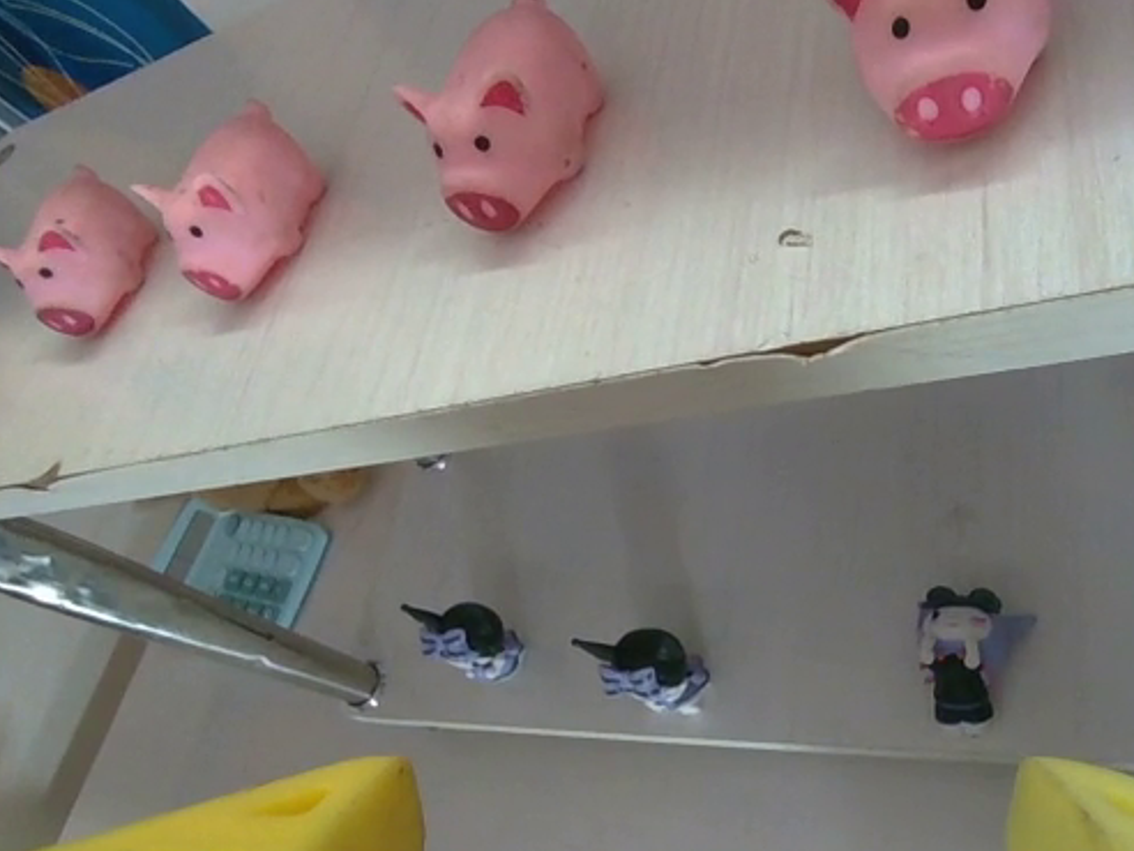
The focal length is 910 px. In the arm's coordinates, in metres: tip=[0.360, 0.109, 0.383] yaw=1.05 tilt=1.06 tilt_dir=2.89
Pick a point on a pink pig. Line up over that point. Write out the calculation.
Pink pig: pixel (946, 5)
Where the gripper would land: (787, 834)
Gap right in the image ≈ 0.039 m
Gap up in the image ≈ 0.107 m
Image right, in the arm's axes = (cos(yaw), sin(yaw)) = (cos(1.05), sin(1.05)) = (0.498, 0.867)
Image up, in the arm's axes = (-sin(yaw), cos(yaw)) = (-0.867, 0.498)
Move = gap right * image right + gap up * image up = 0.039 * (0.498, 0.867) + 0.107 * (-0.867, 0.498) = (-0.073, 0.087) m
New position = tip + move = (0.360, 0.109) + (-0.073, 0.087) = (0.287, 0.196) m
Length of the move = sqrt((-0.073)^2 + 0.087^2) = 0.114 m
Lined up already (within 0.02 m)? 0.114 >= 0.02, so no
